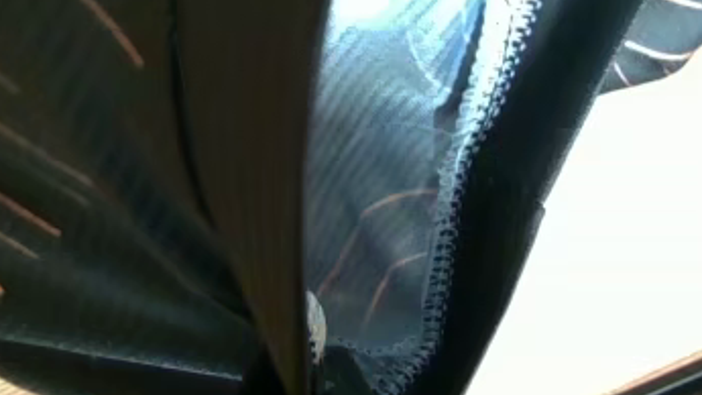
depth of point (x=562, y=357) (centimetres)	29.7
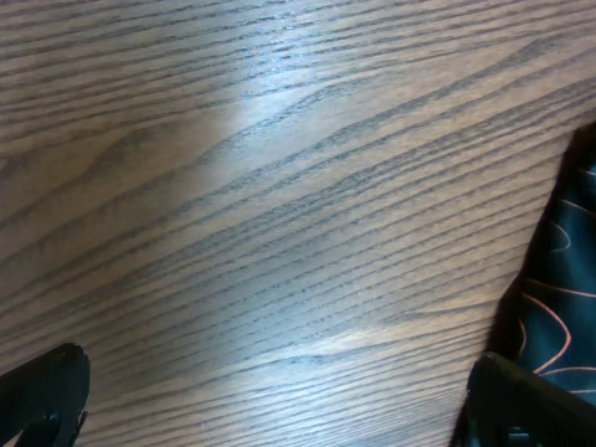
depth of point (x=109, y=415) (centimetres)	19.4
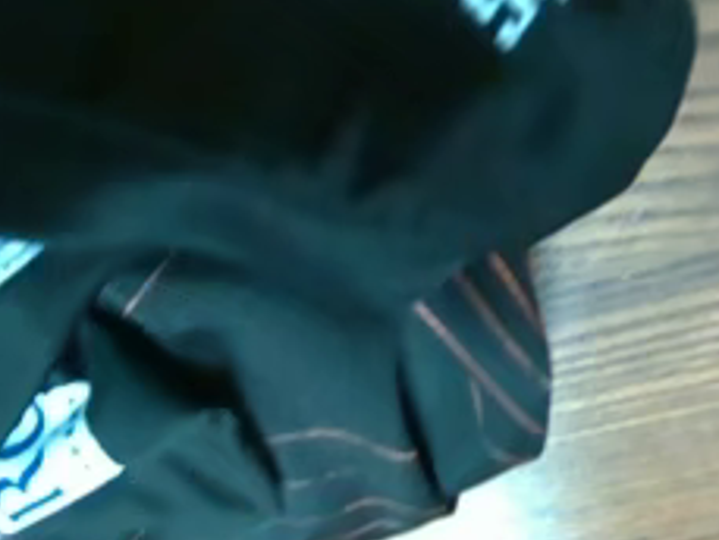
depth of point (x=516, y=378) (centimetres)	16.8
